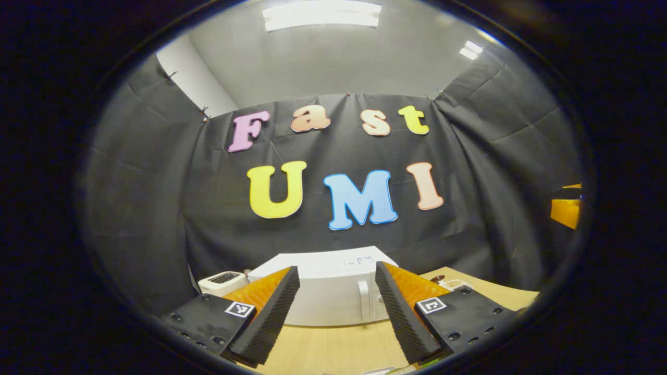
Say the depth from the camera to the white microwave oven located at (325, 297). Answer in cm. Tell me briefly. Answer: Estimated at 36.7 centimetres.
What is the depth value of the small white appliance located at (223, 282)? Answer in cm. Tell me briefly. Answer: Depth: 45.3 centimetres.
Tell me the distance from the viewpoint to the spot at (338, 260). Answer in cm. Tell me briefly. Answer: Roughly 52.0 centimetres from the viewpoint.
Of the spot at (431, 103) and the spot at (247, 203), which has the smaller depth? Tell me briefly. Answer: Going with the spot at (247, 203).
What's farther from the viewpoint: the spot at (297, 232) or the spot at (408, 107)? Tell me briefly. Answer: The spot at (408, 107) is the farther one.
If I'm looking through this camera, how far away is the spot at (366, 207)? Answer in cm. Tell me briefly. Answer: Maybe 84.3 centimetres.
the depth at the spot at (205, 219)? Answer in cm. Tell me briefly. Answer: Approximately 75.0 centimetres.
